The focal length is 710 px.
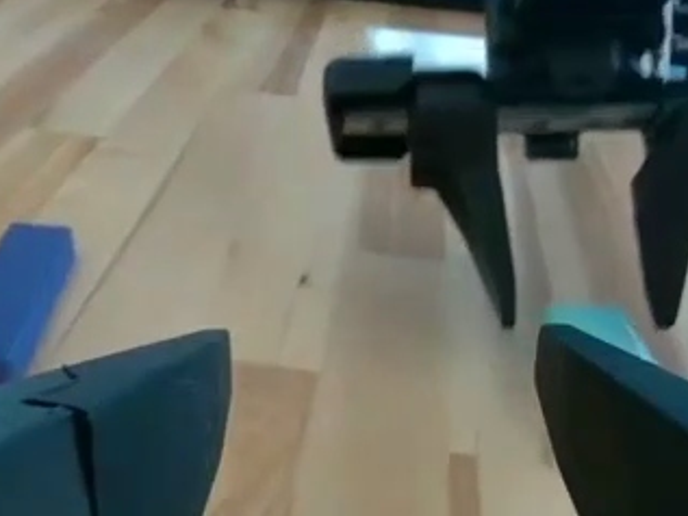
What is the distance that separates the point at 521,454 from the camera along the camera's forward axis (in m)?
0.225

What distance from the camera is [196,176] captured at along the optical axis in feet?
1.123

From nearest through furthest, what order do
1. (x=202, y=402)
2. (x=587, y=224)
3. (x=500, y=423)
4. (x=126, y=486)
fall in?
(x=126, y=486) < (x=202, y=402) < (x=500, y=423) < (x=587, y=224)

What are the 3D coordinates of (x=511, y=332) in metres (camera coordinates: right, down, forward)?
(0.063, 0.028, 0.272)

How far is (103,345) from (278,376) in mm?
62

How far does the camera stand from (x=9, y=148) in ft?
1.142

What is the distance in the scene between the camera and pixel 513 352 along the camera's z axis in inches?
10.38

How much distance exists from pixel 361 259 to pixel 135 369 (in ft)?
0.730

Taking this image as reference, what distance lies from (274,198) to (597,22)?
0.529 ft

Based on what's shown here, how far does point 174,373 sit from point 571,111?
20.8 centimetres

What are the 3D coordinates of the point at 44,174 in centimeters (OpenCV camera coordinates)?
(-14.4, -4.0, 33.0)

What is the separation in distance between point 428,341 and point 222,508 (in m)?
0.101

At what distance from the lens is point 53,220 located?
11.83 inches

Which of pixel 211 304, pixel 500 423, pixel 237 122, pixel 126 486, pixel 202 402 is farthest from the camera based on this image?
pixel 237 122

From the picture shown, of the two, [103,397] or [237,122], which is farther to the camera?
[237,122]

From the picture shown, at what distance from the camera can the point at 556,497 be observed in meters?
0.213

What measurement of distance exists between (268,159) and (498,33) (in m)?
0.151

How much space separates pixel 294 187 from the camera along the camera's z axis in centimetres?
34.4

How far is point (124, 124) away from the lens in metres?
0.380

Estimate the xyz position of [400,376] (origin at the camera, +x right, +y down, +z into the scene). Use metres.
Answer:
(0.019, 0.041, 0.247)

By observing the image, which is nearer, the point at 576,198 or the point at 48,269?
the point at 48,269

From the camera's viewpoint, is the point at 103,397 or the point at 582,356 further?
the point at 582,356

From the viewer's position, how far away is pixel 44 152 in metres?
0.347
